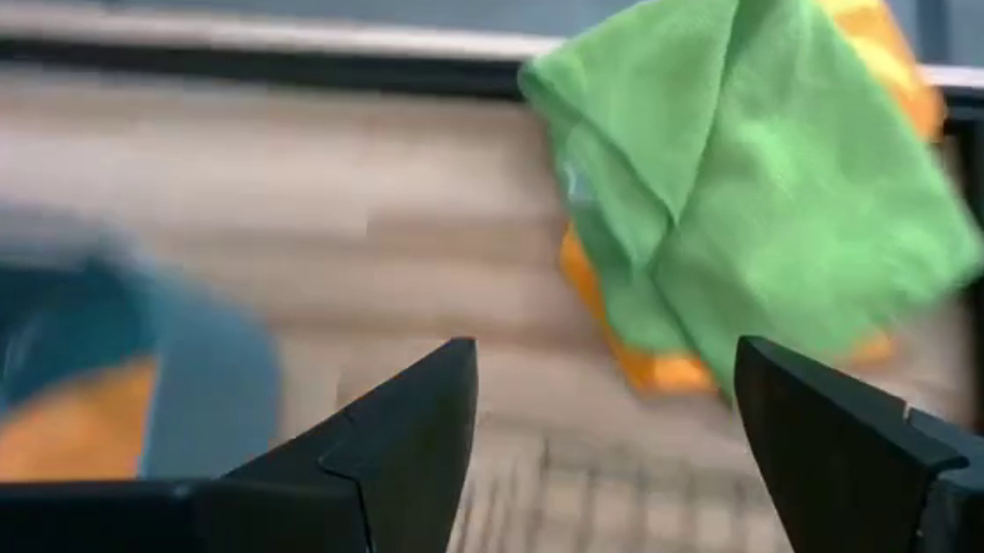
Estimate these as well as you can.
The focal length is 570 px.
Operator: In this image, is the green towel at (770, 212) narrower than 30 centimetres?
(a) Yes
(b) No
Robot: a
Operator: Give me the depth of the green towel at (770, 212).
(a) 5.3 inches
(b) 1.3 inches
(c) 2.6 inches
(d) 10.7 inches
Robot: d
